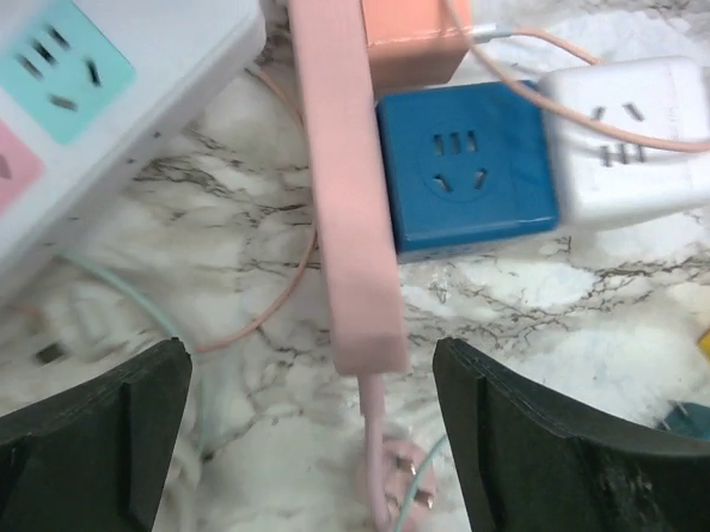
Suppose the white plug at (x=612, y=184) slid a tiny bit left within the picture. Would its on-screen distance from the white power strip at (x=66, y=90) grow?
no
Someone who gets it wrong says the white plug at (x=612, y=184) is on which side of the gripper in the camera view, right or left?
left
